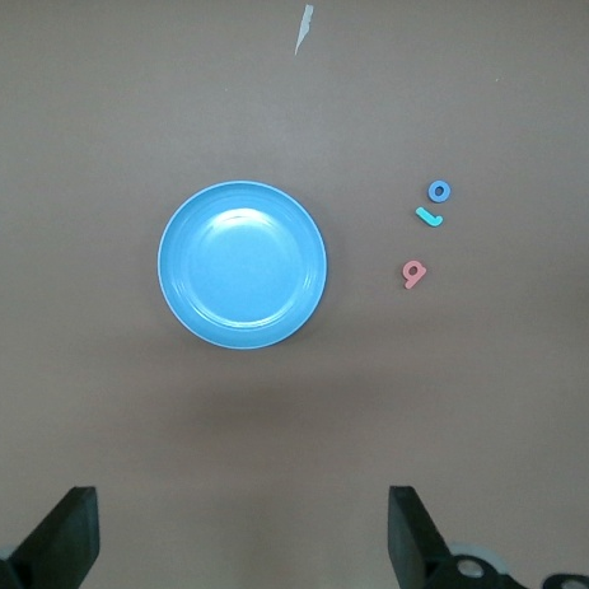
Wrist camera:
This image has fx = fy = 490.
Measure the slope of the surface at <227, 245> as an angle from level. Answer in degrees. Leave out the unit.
1
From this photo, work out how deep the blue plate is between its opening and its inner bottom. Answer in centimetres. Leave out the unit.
2
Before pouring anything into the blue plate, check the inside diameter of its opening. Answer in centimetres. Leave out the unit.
18
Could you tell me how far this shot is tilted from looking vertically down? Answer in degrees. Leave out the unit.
9
